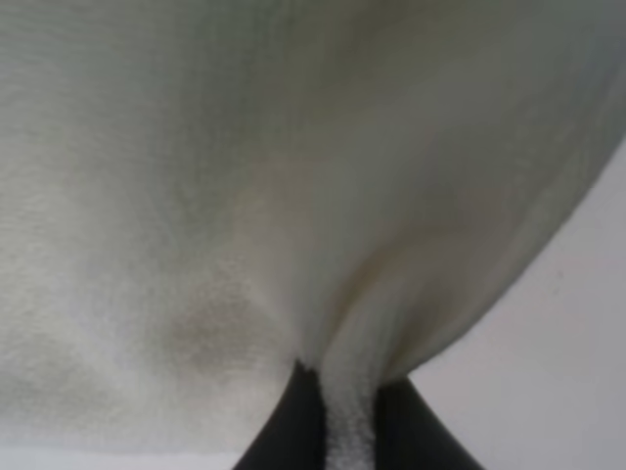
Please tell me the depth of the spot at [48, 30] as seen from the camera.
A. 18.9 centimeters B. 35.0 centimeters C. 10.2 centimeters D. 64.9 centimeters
C. 10.2 centimeters
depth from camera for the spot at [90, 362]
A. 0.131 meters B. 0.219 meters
A. 0.131 meters
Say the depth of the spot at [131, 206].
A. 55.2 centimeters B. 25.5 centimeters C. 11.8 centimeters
C. 11.8 centimeters
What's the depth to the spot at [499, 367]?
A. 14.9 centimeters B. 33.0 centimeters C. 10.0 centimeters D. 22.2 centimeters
A. 14.9 centimeters
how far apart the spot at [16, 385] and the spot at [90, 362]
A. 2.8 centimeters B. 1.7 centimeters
B. 1.7 centimeters
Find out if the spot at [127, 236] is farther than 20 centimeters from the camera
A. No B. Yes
A. No
